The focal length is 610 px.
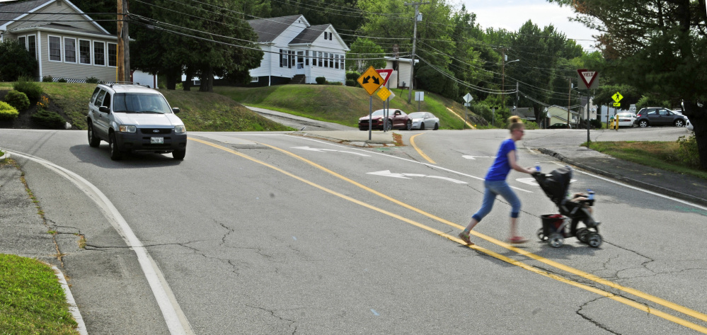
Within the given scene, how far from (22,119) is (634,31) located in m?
26.8

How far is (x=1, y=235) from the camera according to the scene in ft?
26.2

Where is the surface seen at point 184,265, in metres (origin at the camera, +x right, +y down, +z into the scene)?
(-1.99, 1.16, 7.15)

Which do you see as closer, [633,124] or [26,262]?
[26,262]

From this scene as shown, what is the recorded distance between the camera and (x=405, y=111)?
60.0 m

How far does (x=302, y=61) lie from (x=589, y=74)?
1874 inches

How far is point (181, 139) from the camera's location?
49.6 ft

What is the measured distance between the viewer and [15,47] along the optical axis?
1519 inches

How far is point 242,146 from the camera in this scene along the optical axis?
750 inches

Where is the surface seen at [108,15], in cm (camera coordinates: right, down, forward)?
(-1850, -1150, 4594)

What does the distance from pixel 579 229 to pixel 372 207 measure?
3.66 m

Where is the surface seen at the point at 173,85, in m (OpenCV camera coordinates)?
(-14.02, -6.38, 47.22)

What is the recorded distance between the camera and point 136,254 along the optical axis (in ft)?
24.7

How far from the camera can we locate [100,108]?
15.6 meters

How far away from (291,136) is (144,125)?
1069cm

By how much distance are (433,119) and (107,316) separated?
36.6 metres

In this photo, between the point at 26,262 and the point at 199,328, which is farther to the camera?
the point at 26,262

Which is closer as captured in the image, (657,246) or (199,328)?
(199,328)

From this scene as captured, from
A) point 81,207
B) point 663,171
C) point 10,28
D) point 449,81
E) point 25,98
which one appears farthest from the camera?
point 449,81

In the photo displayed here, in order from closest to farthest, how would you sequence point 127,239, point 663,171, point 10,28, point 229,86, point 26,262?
point 26,262 → point 127,239 → point 663,171 → point 10,28 → point 229,86

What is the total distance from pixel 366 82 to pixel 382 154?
13.9ft

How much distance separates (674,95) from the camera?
17297 mm

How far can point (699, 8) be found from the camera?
18.5m
